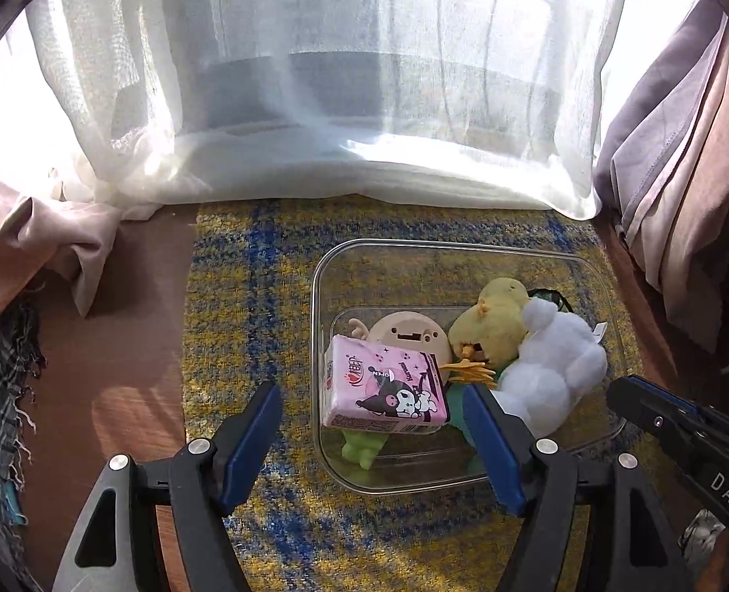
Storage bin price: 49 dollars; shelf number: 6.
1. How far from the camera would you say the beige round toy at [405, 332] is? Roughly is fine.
224 mm
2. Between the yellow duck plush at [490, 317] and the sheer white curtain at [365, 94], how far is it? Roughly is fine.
249 mm
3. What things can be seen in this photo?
There is a clear bin holding a pink pack with a cartoon character, a white plush, a yellow plush, a beige round item and some green items, with a plaid cloth, curtains and black gripper fingers around it.
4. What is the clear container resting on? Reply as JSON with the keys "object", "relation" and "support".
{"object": "clear container", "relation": "on", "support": "yellow and blue plaid cloth"}
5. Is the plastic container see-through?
Yes, it is clear.
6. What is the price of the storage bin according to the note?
The storage bin costs 49 dollars.
